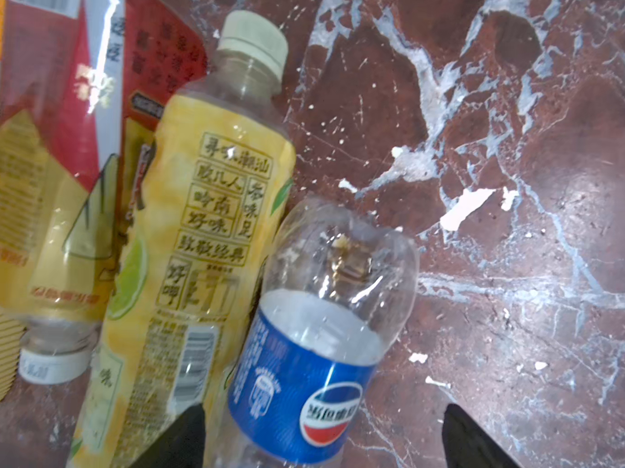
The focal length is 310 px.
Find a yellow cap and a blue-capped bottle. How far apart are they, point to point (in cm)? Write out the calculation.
Yellow cap: at (250, 36), depth ≈ 12.9 cm
Blue-capped bottle: at (338, 289), depth ≈ 10.7 cm
Gap in the image plane ≈ 10.4 cm
Depth gap = 12.9 - 10.7 = 2.2 cm
Distance = √(gap in the image plane² + depth gap²) = √(10.4² + 2.2²) = 10.6 cm
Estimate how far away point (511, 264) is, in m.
0.146
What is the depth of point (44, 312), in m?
0.136
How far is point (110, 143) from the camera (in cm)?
12.7
